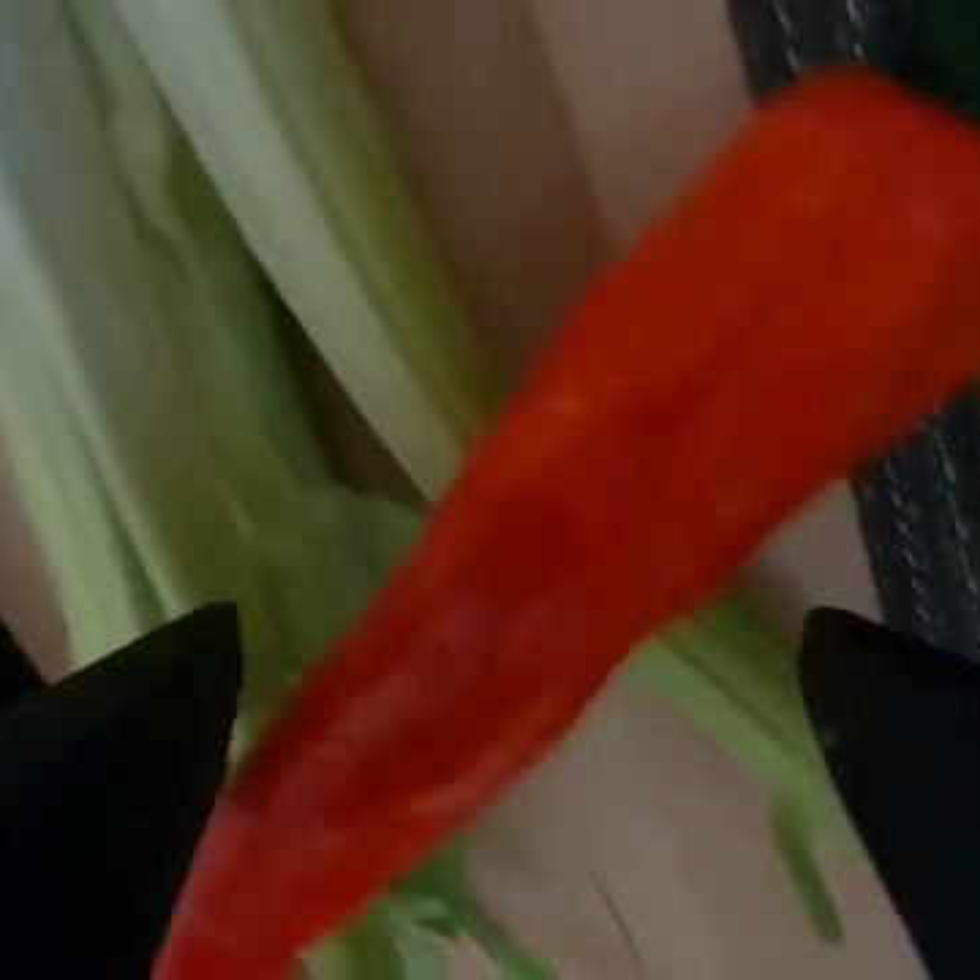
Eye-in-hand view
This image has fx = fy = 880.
Prompt: Which way is the carrot from the hand, and how far along each of the hand's axes?
[A] right 0 centimetres, up 3 centimetres and back 2 centimetres [B] right 0 centimetres, down 3 centimetres and back 2 centimetres
Response: [A]

